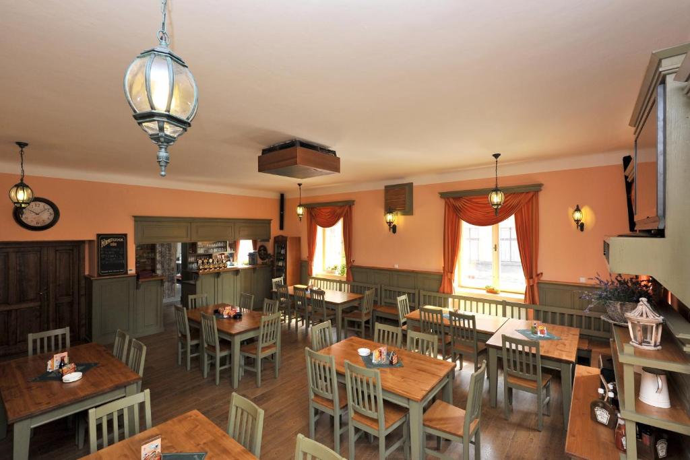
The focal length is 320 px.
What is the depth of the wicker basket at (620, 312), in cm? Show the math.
Edge pixels: (604, 304), (637, 304)
True size ≈ 18.1 cm
Apparent size = 637 - 604 = 33 px
Distance = focal length × true size / apparent size = 320 × 18.1 / 33 = 175.5 cm
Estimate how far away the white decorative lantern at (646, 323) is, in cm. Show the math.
Edge pixels: (644, 297), (644, 349)
True size ≈ 24.2 cm
Apparent size = 349 - 297 = 52 px
Distance = focal length × true size / apparent size = 320 × 24.2 / 52 = 148.9 cm
